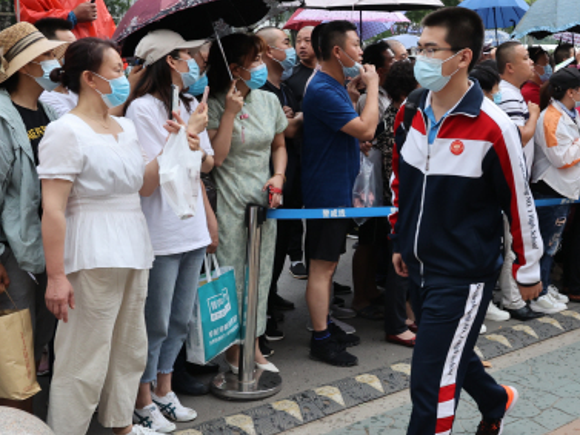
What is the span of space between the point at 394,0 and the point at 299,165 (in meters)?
2.04

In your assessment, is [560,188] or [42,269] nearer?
[42,269]

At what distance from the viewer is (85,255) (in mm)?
3622

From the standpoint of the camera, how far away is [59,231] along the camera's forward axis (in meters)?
3.50

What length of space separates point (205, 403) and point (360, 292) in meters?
2.09

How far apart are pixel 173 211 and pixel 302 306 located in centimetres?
274

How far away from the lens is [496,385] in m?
3.97

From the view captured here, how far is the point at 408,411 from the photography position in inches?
177

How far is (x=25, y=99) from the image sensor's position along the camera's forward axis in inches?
157

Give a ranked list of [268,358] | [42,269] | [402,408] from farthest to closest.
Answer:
[268,358], [402,408], [42,269]

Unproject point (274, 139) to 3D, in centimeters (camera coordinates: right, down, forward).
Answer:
(-9, -48, 491)

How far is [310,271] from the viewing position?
207 inches

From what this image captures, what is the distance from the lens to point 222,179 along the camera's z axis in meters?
4.71

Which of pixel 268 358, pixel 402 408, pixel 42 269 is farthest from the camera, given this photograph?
pixel 268 358

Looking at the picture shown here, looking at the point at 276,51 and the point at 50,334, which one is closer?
the point at 50,334

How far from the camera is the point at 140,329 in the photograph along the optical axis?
3958mm

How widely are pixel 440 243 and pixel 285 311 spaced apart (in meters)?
3.27

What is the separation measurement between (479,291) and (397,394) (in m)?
1.59

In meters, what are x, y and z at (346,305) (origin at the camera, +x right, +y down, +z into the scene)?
(0.49, 0.75, 6.72)

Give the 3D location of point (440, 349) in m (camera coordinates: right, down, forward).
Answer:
(0.65, 0.57, 3.35)

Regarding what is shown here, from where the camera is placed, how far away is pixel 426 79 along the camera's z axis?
3.44 m

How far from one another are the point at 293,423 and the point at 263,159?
5.14ft
